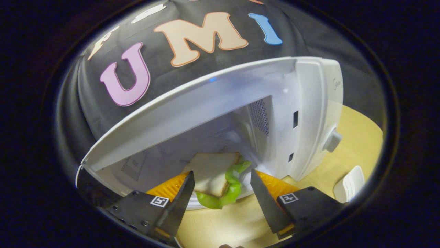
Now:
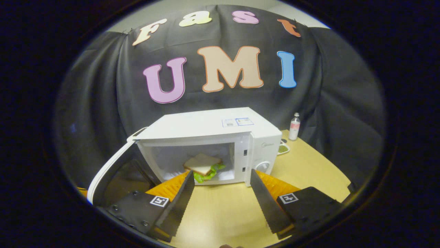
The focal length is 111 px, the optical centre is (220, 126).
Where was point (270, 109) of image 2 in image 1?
hidden
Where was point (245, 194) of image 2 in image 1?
hidden
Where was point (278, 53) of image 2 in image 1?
[250, 15]
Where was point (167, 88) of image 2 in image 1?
[129, 83]
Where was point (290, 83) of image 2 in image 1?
[277, 40]
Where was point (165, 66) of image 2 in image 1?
[120, 60]
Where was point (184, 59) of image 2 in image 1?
[140, 44]
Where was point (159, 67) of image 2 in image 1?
[114, 65]
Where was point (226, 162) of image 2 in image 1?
[248, 155]
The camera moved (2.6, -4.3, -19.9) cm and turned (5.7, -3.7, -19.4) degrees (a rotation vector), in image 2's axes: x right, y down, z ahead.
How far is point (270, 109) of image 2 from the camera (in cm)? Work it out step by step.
In image 1: hidden, so can't triangulate
Depth by eye: about 67.7 cm
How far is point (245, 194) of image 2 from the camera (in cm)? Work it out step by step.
In image 1: hidden, so can't triangulate
Depth by eye: about 31.0 cm
